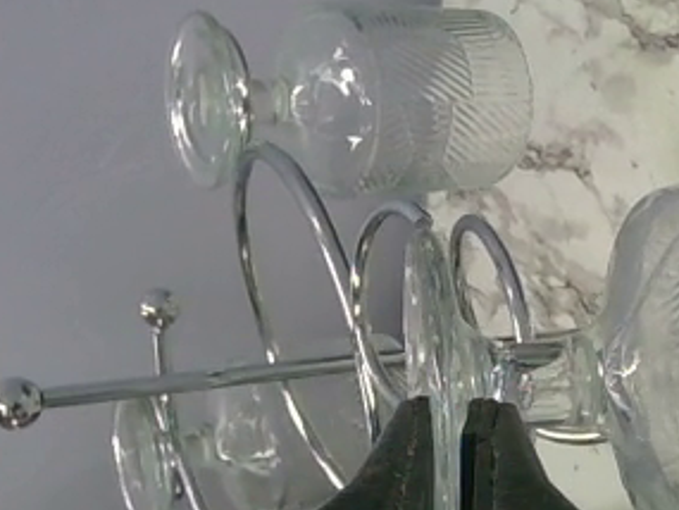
Depth to the spot at pixel (522, 265), please. Use centimeters. Approx. 57.7 centimeters
Guess how far the spot at pixel (98, 299) is from the lens. Use centimeters. Approx. 67.9 centimeters
If I drew a straight line from the spot at pixel (606, 113) to the spot at pixel (522, 265), how long would it be, in centimeters? Approx. 12.3 centimeters
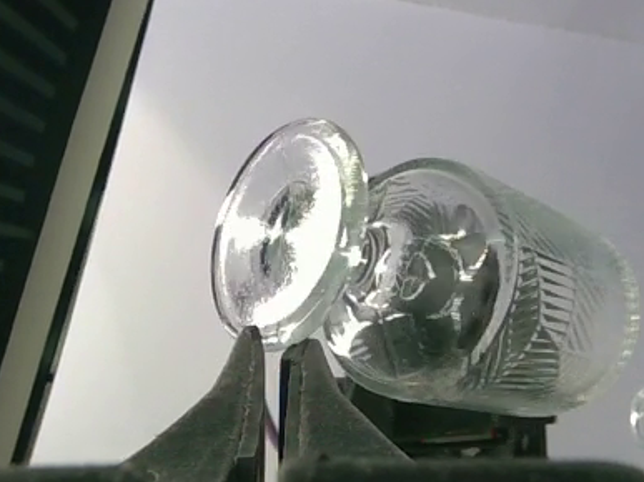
Depth to the spot at pixel (217, 105), please. Use centimeters. Approx. 95.7 centimeters
Guess how far the spot at pixel (598, 19) is from the lens. Use centimeters. Approx. 84.5 centimeters
If I drew a straight line from the spot at pixel (35, 107) to the spot at pixel (183, 198), how long would it be, in centimeters? Approx. 219.4 centimeters
